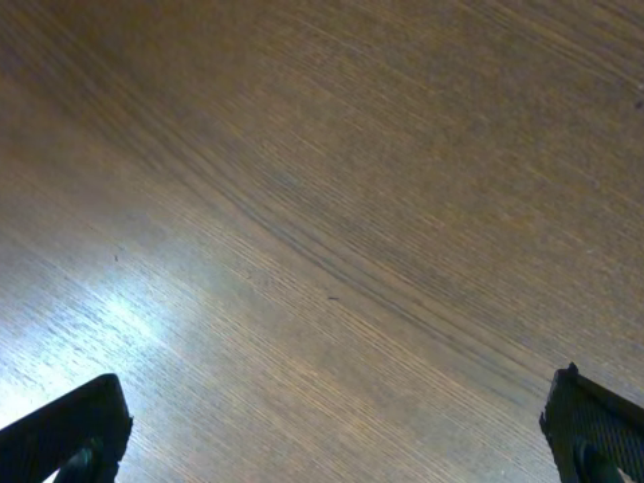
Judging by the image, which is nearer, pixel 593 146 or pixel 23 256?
pixel 593 146

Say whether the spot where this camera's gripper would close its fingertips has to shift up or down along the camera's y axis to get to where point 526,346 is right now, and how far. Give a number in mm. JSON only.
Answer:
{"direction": "down", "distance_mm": 24}

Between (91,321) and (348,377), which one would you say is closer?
(348,377)

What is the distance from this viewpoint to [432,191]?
242mm

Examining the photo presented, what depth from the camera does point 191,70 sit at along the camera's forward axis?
10.92 inches

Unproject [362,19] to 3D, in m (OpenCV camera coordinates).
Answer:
(0.023, -0.125, 0.245)

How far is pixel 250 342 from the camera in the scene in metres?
0.282

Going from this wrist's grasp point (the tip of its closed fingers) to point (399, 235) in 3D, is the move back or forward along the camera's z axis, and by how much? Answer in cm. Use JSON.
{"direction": "forward", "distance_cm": 15.4}

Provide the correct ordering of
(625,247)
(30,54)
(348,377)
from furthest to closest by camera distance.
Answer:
(30,54)
(348,377)
(625,247)

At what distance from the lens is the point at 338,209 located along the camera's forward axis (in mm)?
258

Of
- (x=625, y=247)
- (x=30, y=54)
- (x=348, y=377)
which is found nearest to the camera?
(x=625, y=247)

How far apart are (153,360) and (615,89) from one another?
1.056 ft

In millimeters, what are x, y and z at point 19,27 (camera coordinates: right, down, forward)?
(-211, -149, 311)

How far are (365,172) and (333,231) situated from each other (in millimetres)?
40

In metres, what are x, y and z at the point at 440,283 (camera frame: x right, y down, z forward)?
(0.068, 0.024, 0.245)

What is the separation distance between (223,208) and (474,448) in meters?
0.209

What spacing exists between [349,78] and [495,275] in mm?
139

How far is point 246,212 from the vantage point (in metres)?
0.275

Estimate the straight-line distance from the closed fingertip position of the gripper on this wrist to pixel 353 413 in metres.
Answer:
0.187

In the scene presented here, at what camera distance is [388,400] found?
0.260 m

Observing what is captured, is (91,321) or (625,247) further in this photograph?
(91,321)

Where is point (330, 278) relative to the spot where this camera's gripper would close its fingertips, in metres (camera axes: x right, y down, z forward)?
(0.002, -0.012, 0.168)

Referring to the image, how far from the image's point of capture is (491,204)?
0.766 feet

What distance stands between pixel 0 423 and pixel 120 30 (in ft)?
1.027

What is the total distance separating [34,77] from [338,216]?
24.0cm

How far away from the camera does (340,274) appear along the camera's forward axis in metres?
0.261

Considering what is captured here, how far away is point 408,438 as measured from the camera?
0.258 meters
